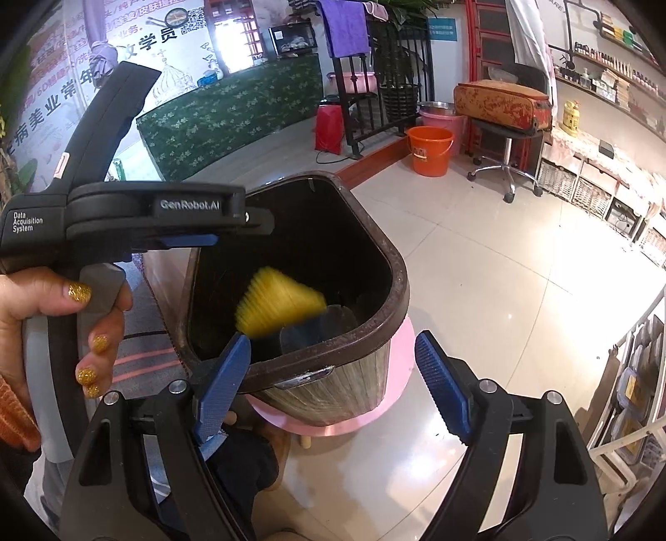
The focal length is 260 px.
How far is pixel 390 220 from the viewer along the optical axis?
45.21 inches

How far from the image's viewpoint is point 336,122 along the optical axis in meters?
1.342

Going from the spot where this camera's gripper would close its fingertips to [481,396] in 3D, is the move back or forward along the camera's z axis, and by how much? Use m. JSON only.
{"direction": "back", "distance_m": 0.063}

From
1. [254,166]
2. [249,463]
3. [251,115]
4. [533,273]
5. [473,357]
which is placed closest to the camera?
[249,463]

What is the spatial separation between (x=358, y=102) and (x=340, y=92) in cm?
15.7

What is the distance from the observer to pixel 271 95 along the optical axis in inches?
75.84

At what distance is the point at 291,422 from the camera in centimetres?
36.3

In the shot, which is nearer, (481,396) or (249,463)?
(481,396)

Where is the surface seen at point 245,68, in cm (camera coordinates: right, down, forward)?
(-89.8, -202.4, 185.7)

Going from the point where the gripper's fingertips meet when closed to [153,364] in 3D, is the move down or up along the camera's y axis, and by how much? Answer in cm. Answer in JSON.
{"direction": "down", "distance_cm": 4.6}

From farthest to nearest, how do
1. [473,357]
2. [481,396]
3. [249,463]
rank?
[473,357]
[249,463]
[481,396]

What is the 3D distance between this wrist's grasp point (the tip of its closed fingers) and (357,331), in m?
0.030

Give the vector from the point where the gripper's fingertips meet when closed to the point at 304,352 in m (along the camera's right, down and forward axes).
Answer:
(-0.020, 0.015, 0.024)

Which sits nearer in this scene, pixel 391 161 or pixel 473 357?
pixel 473 357

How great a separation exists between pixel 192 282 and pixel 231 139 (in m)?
2.170

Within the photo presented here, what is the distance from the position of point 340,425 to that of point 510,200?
1.331m

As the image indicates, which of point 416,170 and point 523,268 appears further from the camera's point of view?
point 416,170

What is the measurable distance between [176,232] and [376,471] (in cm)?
66.0

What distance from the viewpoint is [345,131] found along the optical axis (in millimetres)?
1254

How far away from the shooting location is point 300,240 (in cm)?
41.2

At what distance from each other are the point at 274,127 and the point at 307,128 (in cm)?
36.4

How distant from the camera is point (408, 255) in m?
0.982

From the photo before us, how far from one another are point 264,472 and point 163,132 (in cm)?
223.7

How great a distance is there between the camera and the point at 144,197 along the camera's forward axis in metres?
0.066

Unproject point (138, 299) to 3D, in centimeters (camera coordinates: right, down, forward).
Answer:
(-18.8, 2.8, 19.2)

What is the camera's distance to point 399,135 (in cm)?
154.0

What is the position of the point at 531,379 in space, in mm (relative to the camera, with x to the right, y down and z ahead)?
(586, 327, 547)
